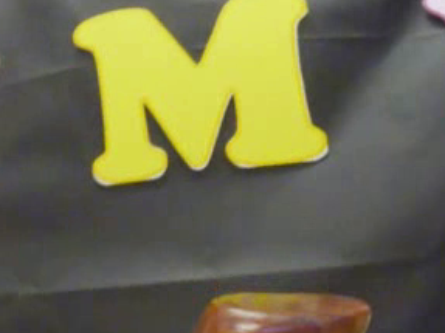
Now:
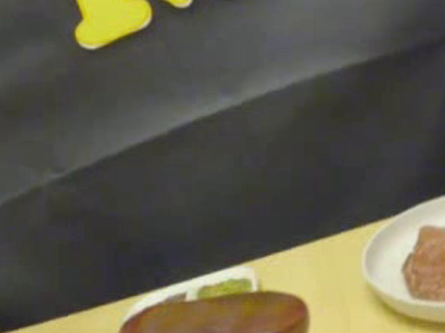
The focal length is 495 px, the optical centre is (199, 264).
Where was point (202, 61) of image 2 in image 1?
[196, 227]
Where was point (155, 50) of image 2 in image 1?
[158, 203]
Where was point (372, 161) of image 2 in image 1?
out of view
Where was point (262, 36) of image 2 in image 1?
[259, 217]
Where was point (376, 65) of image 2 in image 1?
[352, 264]
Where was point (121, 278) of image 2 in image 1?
out of view
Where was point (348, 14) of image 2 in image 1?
[342, 211]
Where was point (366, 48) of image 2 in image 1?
[348, 247]
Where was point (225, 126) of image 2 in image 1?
[197, 288]
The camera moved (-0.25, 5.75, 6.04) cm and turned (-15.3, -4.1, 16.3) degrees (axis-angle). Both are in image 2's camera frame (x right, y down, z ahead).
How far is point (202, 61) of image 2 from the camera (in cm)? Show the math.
In image 1: (196, 227)
Lens distortion: too large to triangulate
Estimated depth ≈ 63.4 cm
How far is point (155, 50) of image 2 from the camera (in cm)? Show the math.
In image 1: (158, 203)
Lens distortion: too large to triangulate
Estimated depth ≈ 63.2 cm
